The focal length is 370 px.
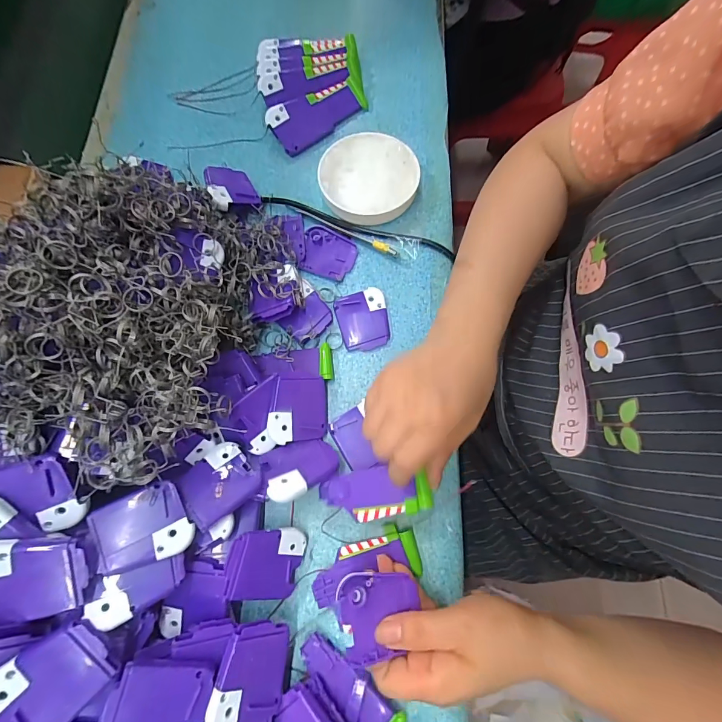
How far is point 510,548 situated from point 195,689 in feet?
1.190

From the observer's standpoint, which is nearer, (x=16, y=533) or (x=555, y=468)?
(x=16, y=533)

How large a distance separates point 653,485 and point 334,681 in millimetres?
271

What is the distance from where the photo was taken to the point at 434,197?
1.339ft

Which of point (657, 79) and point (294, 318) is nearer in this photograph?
point (657, 79)

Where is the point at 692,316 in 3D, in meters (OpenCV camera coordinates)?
(0.183, -0.025, 0.202)

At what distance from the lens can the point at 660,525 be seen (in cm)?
23.0

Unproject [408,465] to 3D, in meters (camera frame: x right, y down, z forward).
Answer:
(0.032, 0.072, 0.251)

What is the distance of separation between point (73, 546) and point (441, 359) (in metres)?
0.274

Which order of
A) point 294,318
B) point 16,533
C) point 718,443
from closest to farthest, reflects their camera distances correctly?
point 718,443, point 16,533, point 294,318

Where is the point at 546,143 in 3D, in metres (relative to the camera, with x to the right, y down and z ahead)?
(0.157, -0.184, 0.309)

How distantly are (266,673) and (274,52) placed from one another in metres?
0.620

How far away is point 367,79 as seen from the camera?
0.455 meters

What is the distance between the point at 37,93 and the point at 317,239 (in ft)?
3.215

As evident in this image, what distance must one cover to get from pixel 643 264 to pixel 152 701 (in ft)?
1.360

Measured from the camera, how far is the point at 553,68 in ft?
2.338

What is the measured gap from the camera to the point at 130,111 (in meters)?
0.454

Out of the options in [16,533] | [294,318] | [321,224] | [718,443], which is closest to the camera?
[718,443]

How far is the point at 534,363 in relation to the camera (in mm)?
354

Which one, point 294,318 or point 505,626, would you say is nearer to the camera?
point 505,626

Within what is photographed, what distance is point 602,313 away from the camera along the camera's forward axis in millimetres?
258

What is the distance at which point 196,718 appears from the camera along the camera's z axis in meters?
0.243

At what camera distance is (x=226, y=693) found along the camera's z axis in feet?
0.823
